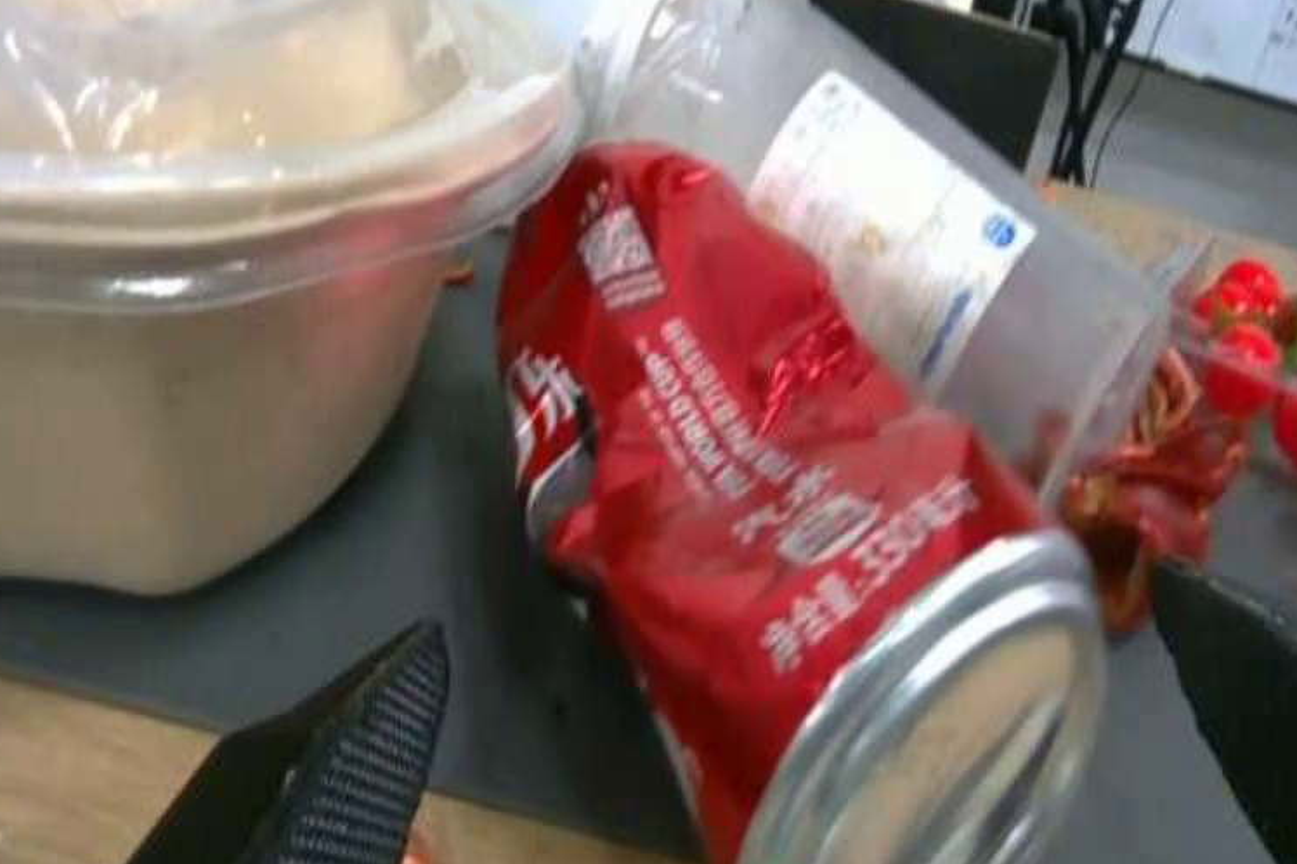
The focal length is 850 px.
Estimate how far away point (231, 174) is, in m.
0.09
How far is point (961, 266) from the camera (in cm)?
17.9
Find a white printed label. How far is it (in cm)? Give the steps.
Location: (916, 242)
Edges: (771, 145), (982, 312)
Span in the image = sqrt((982 - 771)^2 + (312 - 145)^2) = 269 px
Real span: about 5.7 cm
Distance = focal length * real span / span in the image = 850 * 5.7 / 269 = 18.0 cm
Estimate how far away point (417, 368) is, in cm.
21.3
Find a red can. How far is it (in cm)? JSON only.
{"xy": [853, 615], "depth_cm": 8.7}
